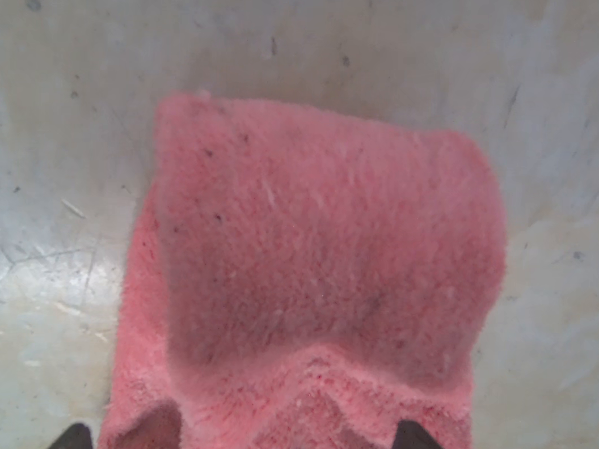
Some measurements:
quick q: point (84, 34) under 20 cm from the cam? Yes.
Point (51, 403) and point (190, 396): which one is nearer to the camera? Point (190, 396) is nearer the lens.
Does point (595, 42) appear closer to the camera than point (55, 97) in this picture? No.
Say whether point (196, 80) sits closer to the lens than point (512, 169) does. Yes.
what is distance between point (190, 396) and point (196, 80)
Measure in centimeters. 8.1 cm
